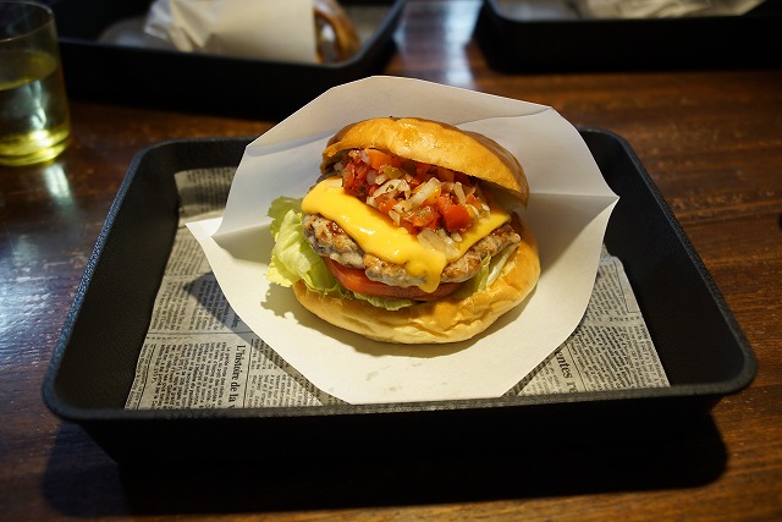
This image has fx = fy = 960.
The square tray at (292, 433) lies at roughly 14.6in from the camera.
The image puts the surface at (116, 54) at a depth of 23.8in.
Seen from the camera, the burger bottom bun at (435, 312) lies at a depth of 16.9in.
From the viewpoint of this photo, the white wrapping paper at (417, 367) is 17.0in away.
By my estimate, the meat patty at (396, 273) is 16.3in from the camera.
